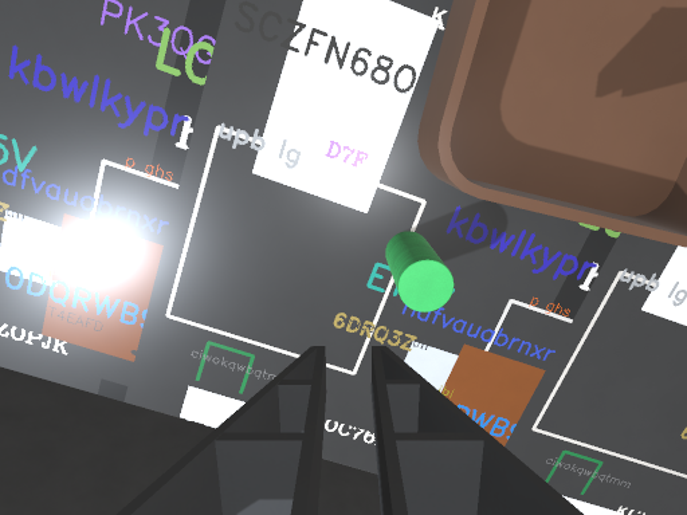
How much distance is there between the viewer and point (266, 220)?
35.2 cm

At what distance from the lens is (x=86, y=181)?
34.1cm

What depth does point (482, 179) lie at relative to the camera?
0.34 m

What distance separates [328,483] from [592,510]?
0.48 metres

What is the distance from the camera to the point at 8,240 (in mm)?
353

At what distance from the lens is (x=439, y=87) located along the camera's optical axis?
0.29 m

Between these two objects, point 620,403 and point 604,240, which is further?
point 620,403

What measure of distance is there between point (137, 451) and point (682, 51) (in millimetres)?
837

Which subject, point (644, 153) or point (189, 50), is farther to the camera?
point (644, 153)

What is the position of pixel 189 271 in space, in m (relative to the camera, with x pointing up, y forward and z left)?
(-0.011, 0.363, 0.124)

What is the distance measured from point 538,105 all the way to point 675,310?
0.21m

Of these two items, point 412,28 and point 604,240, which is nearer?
point 412,28

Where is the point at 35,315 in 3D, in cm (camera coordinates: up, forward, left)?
(-4.8, 37.2, 25.5)

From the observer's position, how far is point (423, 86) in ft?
1.07

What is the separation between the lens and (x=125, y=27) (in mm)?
312

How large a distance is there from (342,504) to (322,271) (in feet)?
1.89

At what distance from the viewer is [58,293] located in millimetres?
366
